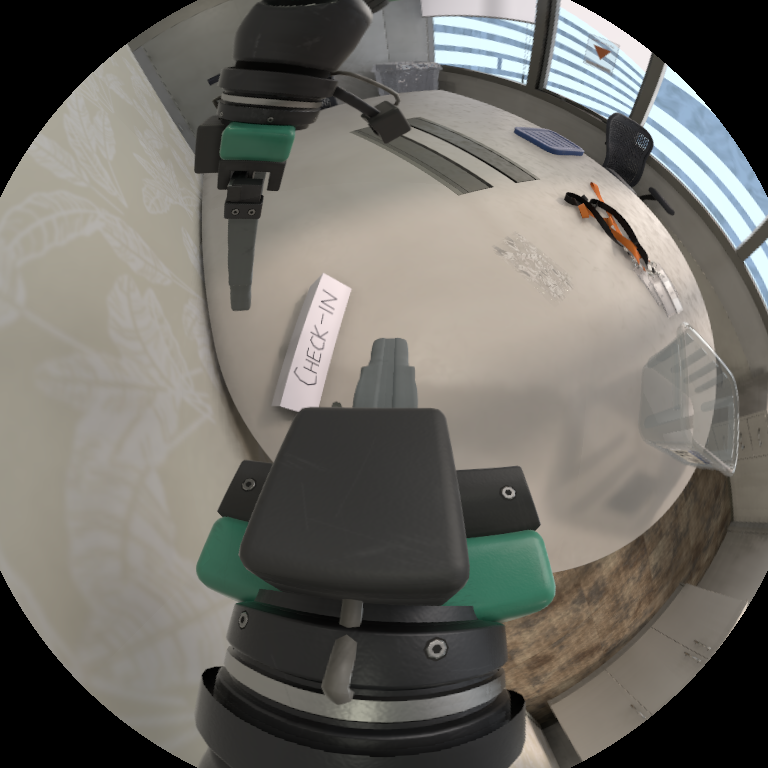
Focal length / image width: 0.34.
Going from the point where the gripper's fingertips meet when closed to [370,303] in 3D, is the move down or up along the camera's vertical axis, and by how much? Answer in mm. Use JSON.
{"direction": "up", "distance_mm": 105}

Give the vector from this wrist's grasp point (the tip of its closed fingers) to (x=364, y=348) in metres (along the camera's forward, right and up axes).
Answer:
(0.208, -0.033, 0.030)

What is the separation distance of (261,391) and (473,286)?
1.254ft

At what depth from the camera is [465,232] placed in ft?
1.38

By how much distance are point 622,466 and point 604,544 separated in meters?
0.13

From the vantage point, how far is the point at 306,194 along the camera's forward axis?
19.93 inches

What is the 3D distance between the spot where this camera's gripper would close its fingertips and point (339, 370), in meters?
0.21

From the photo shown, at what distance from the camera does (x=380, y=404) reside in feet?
0.34

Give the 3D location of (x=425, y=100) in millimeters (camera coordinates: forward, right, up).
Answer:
(729, 215, 1466)

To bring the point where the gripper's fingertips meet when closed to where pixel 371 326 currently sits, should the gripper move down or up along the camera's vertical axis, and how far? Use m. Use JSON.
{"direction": "up", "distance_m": 0.065}

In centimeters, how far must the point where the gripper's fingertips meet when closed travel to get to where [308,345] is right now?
22.0

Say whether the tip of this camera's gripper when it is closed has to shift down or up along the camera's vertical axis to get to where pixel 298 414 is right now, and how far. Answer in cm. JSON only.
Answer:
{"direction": "down", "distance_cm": 2.9}

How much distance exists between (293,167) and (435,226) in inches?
21.69

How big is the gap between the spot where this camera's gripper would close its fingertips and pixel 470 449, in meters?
0.22

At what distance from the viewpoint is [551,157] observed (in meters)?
0.51

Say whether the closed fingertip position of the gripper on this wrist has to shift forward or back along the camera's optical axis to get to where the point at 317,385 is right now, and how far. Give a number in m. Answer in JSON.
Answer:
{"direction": "forward", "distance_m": 0.192}

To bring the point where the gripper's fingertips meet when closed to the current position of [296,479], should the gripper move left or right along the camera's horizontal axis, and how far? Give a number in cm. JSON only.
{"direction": "left", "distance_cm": 1.8}

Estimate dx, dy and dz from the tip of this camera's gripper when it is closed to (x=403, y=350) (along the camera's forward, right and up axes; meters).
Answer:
(-0.021, 0.007, -0.003)

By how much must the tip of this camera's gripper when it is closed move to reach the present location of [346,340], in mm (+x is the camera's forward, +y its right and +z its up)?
(214, -61, 43)

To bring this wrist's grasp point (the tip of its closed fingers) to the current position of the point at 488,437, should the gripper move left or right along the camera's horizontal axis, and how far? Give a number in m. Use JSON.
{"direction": "right", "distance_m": 0.137}
